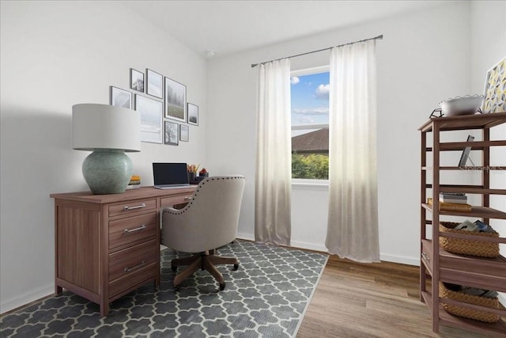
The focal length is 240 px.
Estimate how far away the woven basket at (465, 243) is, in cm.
140.4
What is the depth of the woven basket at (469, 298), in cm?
142.2
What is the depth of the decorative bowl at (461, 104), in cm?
139.6
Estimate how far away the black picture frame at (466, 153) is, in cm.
152.8
